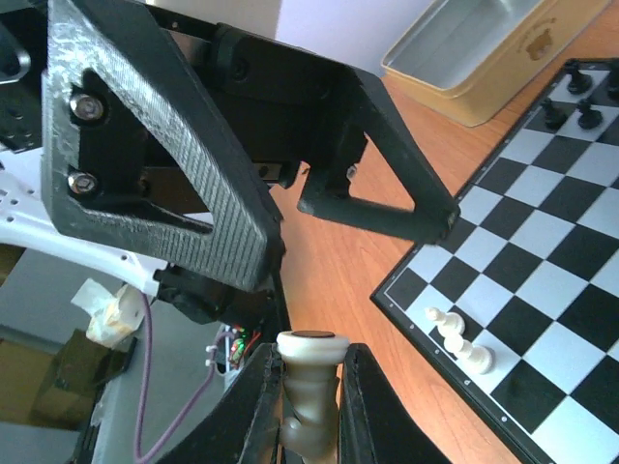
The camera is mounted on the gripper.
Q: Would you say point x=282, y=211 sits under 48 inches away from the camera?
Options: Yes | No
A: Yes
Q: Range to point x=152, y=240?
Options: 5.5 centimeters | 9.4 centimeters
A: 9.4 centimeters
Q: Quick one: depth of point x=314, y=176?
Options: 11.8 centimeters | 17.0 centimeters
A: 17.0 centimeters
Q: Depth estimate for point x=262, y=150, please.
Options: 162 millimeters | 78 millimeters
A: 162 millimeters
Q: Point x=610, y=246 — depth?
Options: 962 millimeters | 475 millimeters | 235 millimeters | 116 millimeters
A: 235 millimeters
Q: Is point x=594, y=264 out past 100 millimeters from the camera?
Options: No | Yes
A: Yes
